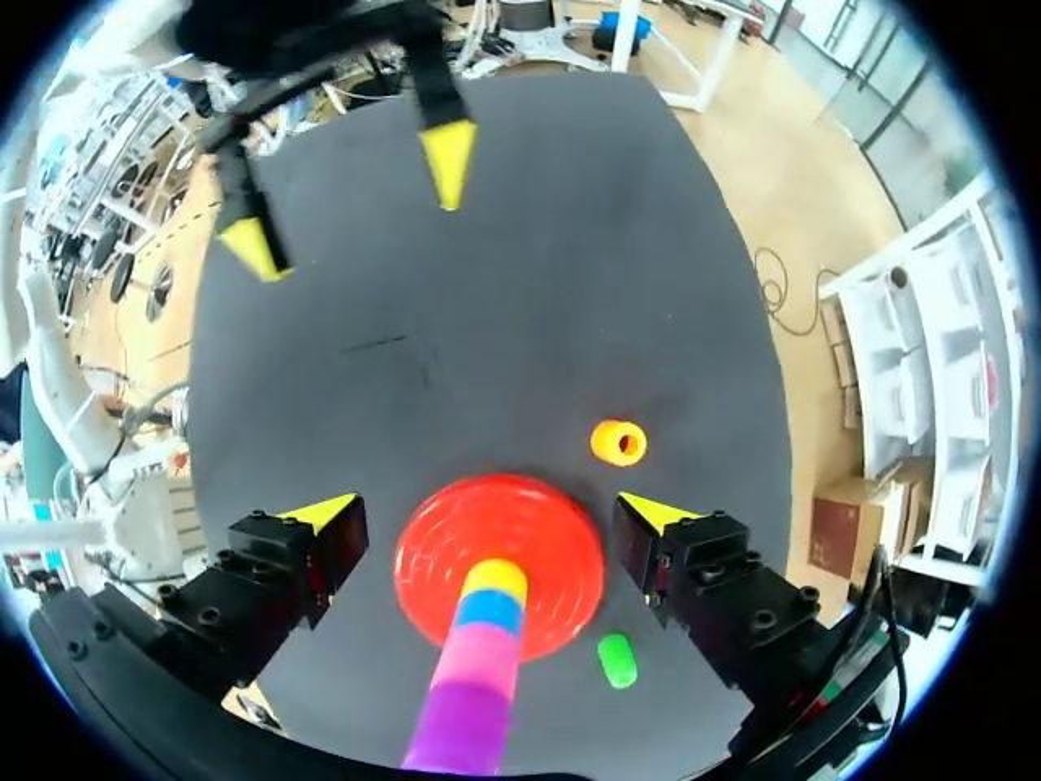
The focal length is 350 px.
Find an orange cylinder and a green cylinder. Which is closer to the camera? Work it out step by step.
Orange cylinder: at (620, 440), depth ≈ 22.7 cm
Green cylinder: at (615, 659), depth ≈ 20.4 cm
Comparison: 20.4 < 22.7
Closer to the camera: green cylinder
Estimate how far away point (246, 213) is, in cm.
11.2
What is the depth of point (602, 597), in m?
0.242
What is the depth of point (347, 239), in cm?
30.6
